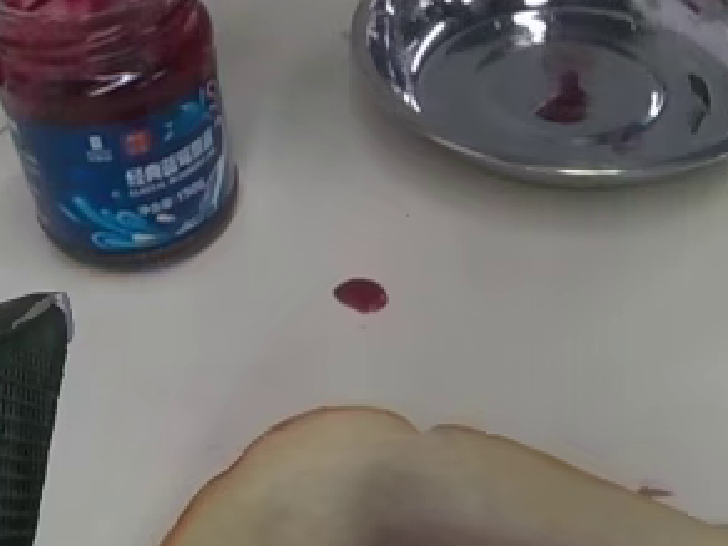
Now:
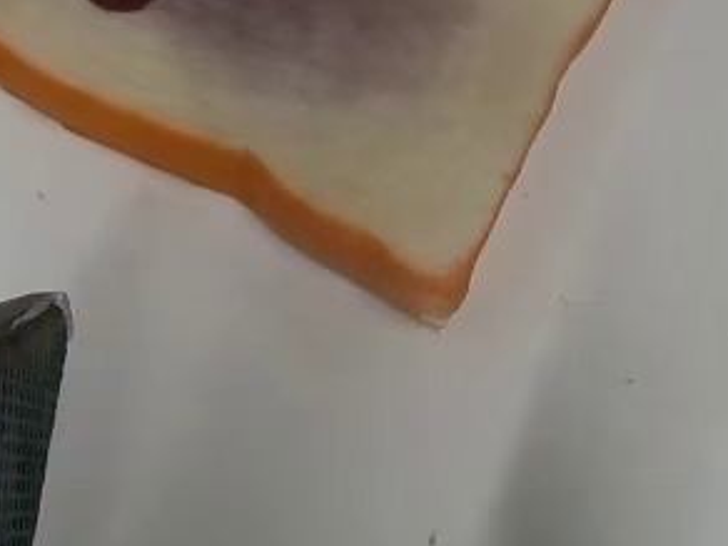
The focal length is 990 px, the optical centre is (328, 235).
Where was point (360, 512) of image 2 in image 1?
out of view
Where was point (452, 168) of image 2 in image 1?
out of view
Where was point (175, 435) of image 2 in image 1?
out of view
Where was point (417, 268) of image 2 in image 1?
out of view
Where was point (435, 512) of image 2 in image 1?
out of view
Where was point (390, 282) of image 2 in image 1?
out of view
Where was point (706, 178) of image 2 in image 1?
out of view
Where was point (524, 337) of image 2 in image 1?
out of view
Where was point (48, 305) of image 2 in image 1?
on the gripper
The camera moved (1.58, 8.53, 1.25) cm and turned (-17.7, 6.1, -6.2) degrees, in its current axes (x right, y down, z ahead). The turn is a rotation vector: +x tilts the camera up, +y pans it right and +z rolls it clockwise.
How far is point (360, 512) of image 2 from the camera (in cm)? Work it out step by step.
Match in image 1: out of view, so can't triangulate
Depth: about 14.0 cm
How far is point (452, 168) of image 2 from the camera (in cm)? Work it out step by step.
Match in image 1: out of view, so can't triangulate
Depth: about 15.9 cm
